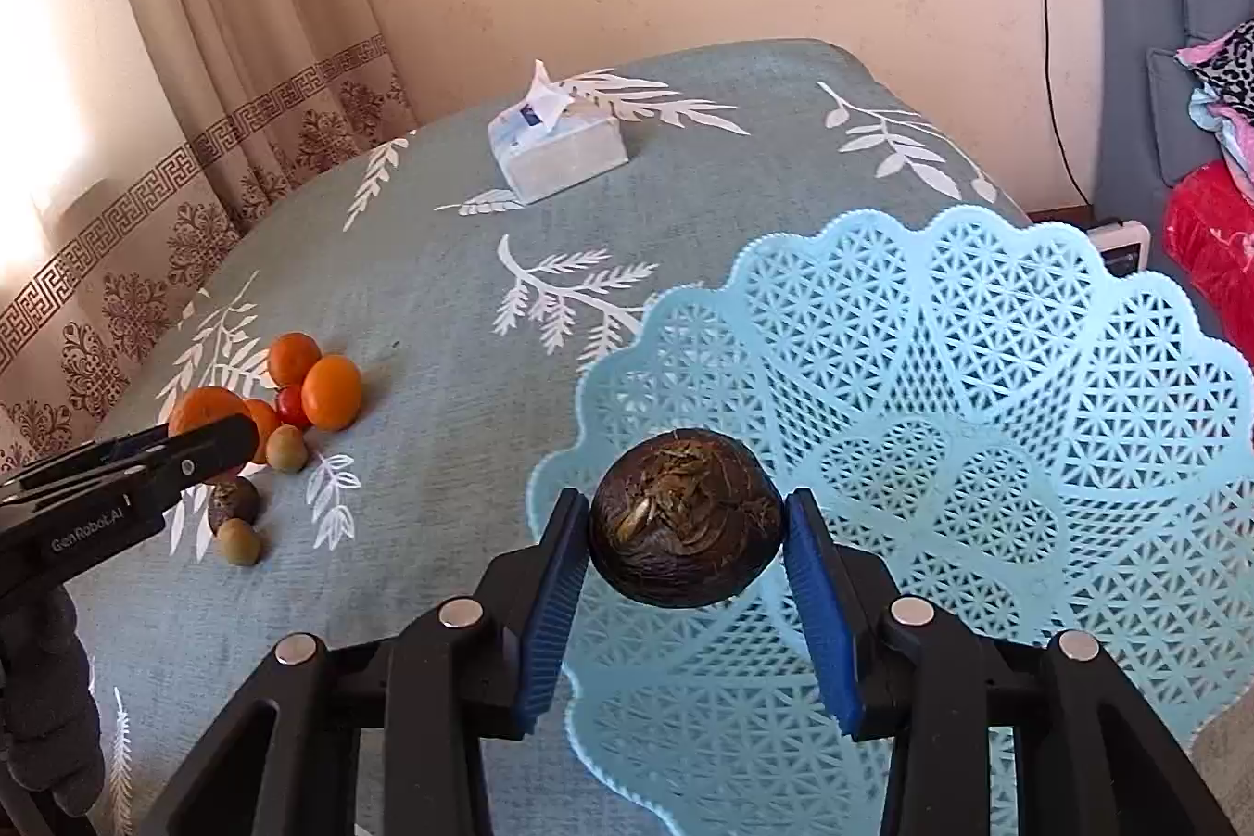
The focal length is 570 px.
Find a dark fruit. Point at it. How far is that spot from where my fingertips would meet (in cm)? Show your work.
Where the fingertips would meet: pixel (686, 521), depth: about 12.9 cm
Dark fruit: pixel (685, 514), depth: about 10.9 cm
Ahead = object depth - fingertip depth = 10.9 - 12.9 = -2.0 cm
Right of the fingertips: about 0.0 cm
Down from the fingertips: about -0.7 cm
Distance = sqrt(ahead^2 + right^2 + down^2) = sqrt((-2.0)^2 + 0.0^2 + (-0.7)^2) = 2.1 cm
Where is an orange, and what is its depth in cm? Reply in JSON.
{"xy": [335, 385], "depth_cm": 27.1}
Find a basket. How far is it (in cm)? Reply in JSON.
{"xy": [1014, 422], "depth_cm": 18.0}
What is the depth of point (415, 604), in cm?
19.3
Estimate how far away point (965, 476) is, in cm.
17.4
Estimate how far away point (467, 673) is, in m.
0.068
